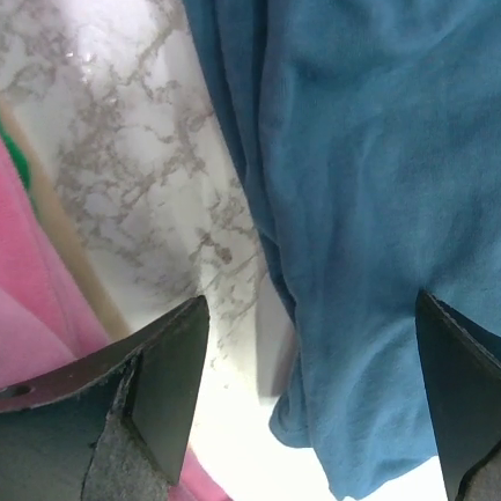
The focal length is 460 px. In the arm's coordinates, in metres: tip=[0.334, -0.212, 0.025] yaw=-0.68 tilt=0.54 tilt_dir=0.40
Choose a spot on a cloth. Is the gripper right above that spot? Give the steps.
Cloth: pixel (459, 135)
Spot straight below the gripper: (310, 307)
Offset right in the picture ~ 0.046 m
Offset up in the picture ~ 0.054 m
Picture right, in the arm's axes = (cos(yaw), sin(yaw)) = (cos(-0.68), sin(-0.68)) = (0.778, -0.629)
Picture up, in the arm's axes = (-sin(yaw), cos(yaw)) = (0.629, 0.778)
Move = offset right * picture right + offset up * picture up = 0.046 * (0.778, -0.629) + 0.054 * (0.629, 0.778) = (0.070, 0.013) m
New position = tip + move = (0.334, -0.212) + (0.070, 0.013) = (0.404, -0.199) m
Length of the move = sqrt(0.070**2 + 0.013**2) = 0.071 m
Lined up (within 0.02 m)? 0.071 >= 0.02, so no
